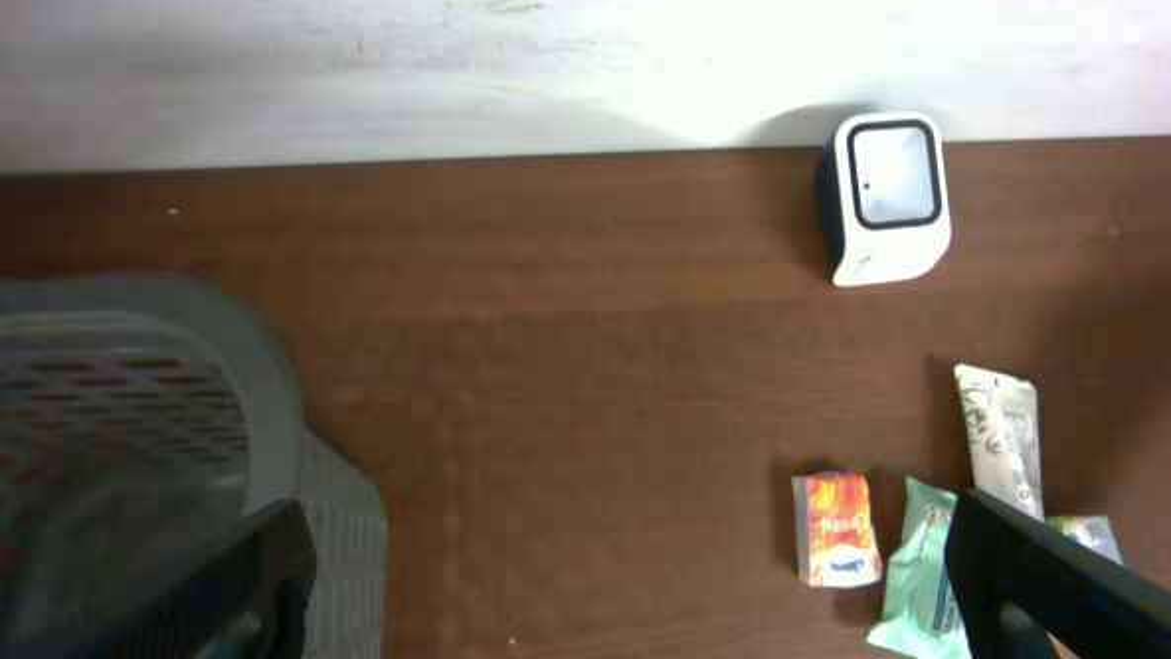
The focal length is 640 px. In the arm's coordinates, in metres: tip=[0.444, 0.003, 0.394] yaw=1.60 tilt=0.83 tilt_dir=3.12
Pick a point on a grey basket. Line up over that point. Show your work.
Grey basket: pixel (147, 380)
Where the gripper would land: (594, 551)
Gap right in the image ~ -0.203 m
Gap up in the image ~ 0.067 m
Image right, in the arm's axes = (cos(yaw), sin(yaw)) = (cos(1.60), sin(1.60)) = (-0.029, 1.000)
Image up, in the arm's axes = (-sin(yaw), cos(yaw)) = (-1.000, -0.029)
Move = gap right * image right + gap up * image up = -0.203 * (-0.029, 1.000) + 0.067 * (-1.000, -0.029) = (-0.061, -0.205) m
Goal = tip + move = (0.444, 0.003) + (-0.061, -0.205) = (0.383, -0.202) m
Distance to move = sqrt((-0.061)**2 + (-0.205)**2) = 0.214 m
Lined up before the move (within 0.02 m)? 0.214 >= 0.02, so no
